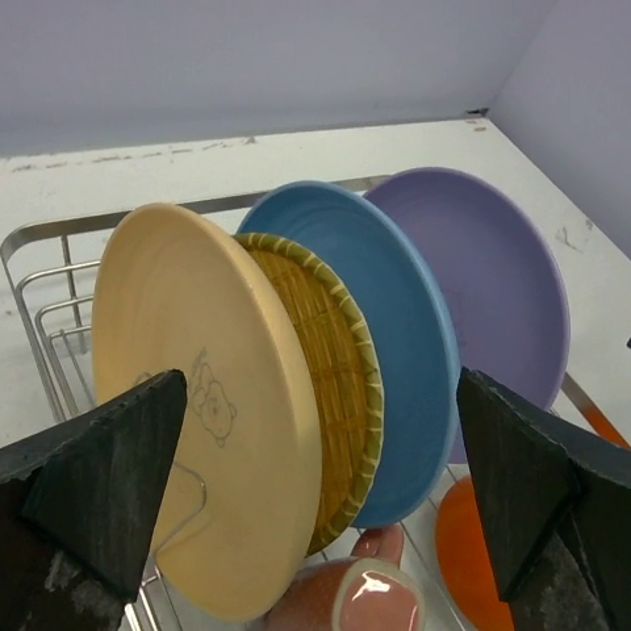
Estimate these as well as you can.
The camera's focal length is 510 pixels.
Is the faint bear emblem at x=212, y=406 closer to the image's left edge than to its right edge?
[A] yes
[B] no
A
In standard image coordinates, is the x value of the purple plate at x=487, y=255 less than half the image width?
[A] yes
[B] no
B
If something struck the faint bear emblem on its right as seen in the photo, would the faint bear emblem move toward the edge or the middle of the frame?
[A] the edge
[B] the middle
A
